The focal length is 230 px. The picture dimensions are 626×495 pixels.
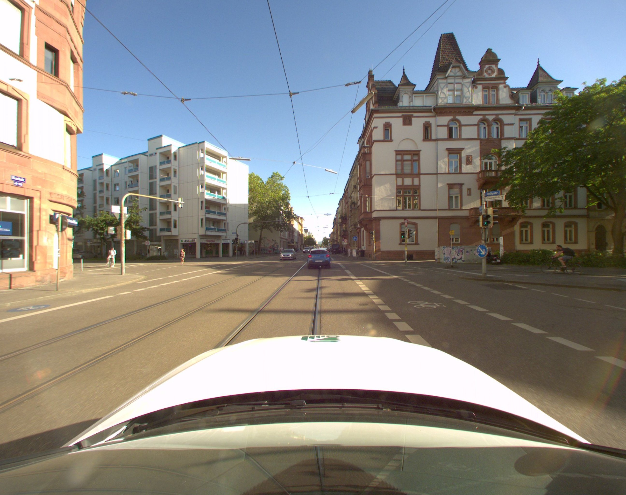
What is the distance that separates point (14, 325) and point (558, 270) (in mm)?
22895

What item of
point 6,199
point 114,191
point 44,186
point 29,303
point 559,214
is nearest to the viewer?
point 29,303

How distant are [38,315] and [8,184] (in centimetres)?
666

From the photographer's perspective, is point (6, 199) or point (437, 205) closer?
point (6, 199)

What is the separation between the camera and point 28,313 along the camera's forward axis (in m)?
5.77

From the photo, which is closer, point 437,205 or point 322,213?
point 437,205

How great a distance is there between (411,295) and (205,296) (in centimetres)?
650

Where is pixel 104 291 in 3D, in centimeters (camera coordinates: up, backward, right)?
(-170, -894, -812)

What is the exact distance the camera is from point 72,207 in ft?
37.0

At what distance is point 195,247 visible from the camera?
41.6 meters

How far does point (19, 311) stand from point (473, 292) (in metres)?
12.9

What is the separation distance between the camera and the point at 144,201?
4193 cm

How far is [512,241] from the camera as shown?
85.2 ft

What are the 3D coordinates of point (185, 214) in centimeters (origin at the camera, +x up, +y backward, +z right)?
(512, -3817, -2153)

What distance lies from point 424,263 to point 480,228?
9971mm

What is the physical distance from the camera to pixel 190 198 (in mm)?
37623

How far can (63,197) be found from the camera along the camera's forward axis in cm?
1039

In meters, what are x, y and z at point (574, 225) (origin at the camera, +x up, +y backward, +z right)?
(2.31, -26.26, 28.85)

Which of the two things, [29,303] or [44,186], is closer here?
[29,303]

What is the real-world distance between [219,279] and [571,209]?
120ft

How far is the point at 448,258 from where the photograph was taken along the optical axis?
21.9 metres

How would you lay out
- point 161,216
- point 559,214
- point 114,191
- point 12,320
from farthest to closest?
point 114,191
point 161,216
point 559,214
point 12,320

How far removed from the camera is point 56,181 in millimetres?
9998
